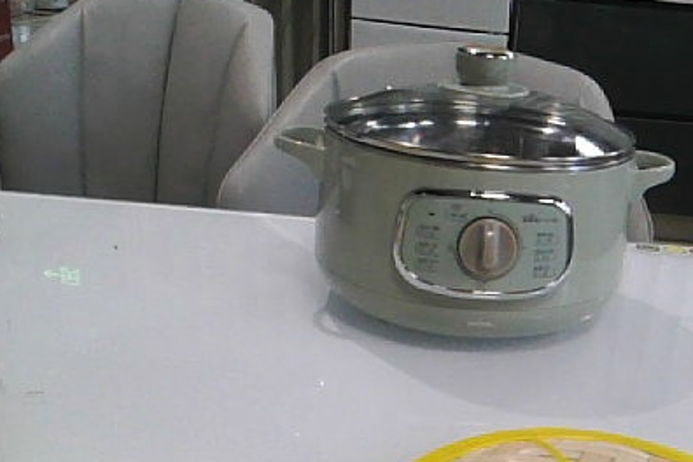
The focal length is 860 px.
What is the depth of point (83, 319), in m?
0.615
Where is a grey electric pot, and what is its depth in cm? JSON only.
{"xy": [478, 195], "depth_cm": 56.3}
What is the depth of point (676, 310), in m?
0.739
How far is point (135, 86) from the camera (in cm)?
147.9
